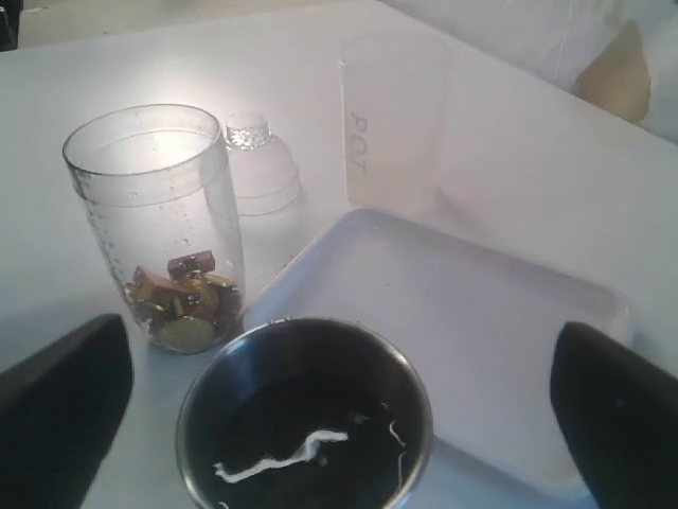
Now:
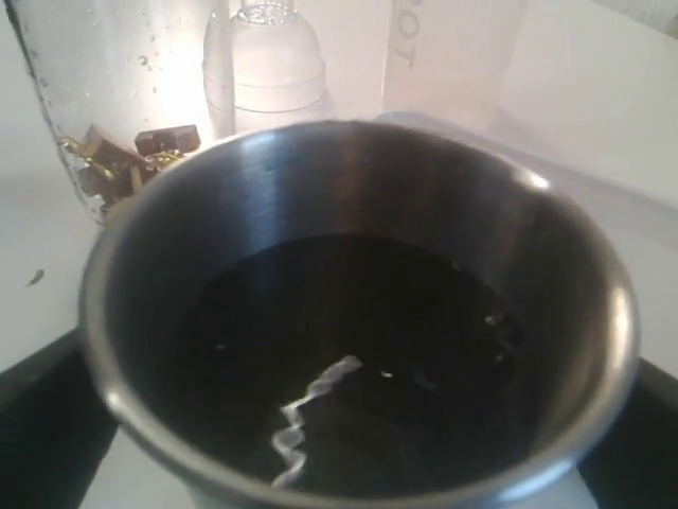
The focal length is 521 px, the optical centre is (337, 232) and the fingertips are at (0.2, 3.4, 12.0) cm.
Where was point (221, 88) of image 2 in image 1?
[227, 220]
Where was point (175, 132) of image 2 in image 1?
[196, 258]
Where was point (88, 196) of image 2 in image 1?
[142, 321]
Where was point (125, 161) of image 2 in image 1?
[169, 295]
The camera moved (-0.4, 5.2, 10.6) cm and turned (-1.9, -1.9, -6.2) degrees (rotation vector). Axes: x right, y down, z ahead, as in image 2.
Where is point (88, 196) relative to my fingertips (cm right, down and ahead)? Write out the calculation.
Same point in image 1: (142, 321)
Lens distortion: small
With the camera's turn undone = (142, 321) rotated by (1.9, 1.9, 6.2) degrees = (155, 282)
Shift in y = 282 - 196 = 86 px
Pixels from centre = 282 - 232 = 50 px
Depth = (focal length × move down - pixels from centre × move ahead) / shift = (521 × 5.2 - 50 × 10.6) / 86 = (2709.2 - 530) / 86 = 2179.2 / 86 = 25.3 cm
Right of the camera = (x - centre x) × depth / focal length = (88 - 337) × 25.3 / 521 = -12.1 cm
Down from the camera = (y - centre y) × depth / focal length = (196 - 232) × 25.3 / 521 = -1.7 cm
Offset = (right, down, depth) - fingertips = (-12.1, -1.7, 25.3) - (0.2, 3.4, 12.0) = (-12.3, -5.1, 13.3) cm
If I closed now, would that point be between the fingertips? no
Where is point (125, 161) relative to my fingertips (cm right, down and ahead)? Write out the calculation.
Same point in image 1: (169, 295)
Lens distortion: small
With the camera's turn undone = (169, 295) rotated by (1.9, 1.9, 6.2) degrees = (184, 260)
Shift in y = 260 - 161 = 99 px
Pixels from centre = 260 - 232 = 28 px
Depth = (focal length × move down - pixels from centre × move ahead) / shift = (521 × 5.2 - 28 × 10.6) / 99 = (2709.2 - 296.8) / 99 = 2412.4 / 99 = 24.4 cm
Right of the camera = (x - centre x) × depth / focal length = (125 - 337) × 24.4 / 521 = -9.9 cm
Down from the camera = (y - centre y) × depth / focal length = (161 - 232) × 24.4 / 521 = -3.3 cm
Offset = (right, down, depth) - fingertips = (-9.9, -3.3, 24.4) - (0.2, 3.4, 12.0) = (-10.1, -6.7, 12.4) cm
If I closed now, would that point be between the fingertips? no
